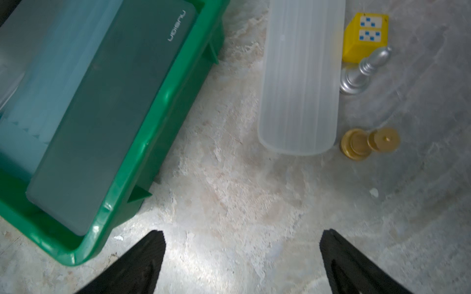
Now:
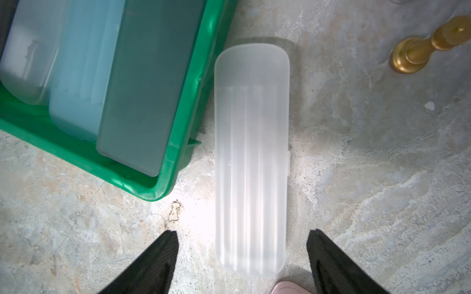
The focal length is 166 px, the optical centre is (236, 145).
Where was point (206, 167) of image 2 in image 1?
[154, 220]
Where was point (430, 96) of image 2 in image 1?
[374, 183]
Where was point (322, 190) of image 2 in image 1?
[271, 264]
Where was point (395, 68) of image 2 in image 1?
[343, 153]
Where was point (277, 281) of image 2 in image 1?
out of view
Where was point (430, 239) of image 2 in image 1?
out of view
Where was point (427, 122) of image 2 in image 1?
[372, 208]
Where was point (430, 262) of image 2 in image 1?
out of view
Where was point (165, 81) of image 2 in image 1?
[115, 136]
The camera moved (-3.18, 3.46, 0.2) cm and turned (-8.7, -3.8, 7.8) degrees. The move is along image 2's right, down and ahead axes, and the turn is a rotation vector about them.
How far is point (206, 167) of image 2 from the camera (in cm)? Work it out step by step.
In image 1: (154, 220)
Lens distortion: small, but non-square pixels can throw off triangulation
Estimated depth ~ 19.5 cm
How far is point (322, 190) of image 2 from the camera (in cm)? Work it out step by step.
In image 1: (271, 264)
Lens distortion: small, but non-square pixels can throw off triangulation
Estimated depth ~ 17.6 cm
